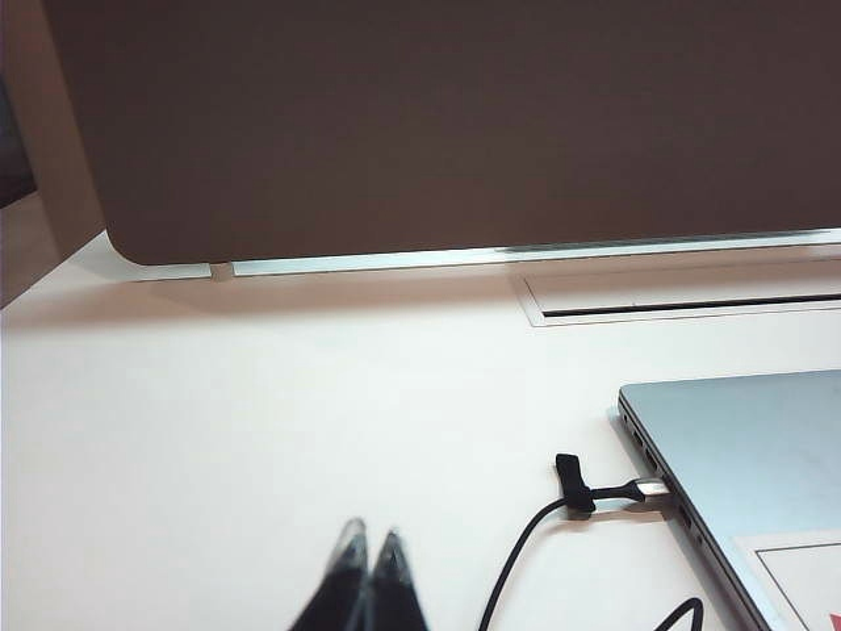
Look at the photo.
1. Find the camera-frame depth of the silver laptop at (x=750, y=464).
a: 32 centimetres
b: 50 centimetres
a
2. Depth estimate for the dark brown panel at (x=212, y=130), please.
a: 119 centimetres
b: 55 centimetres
b
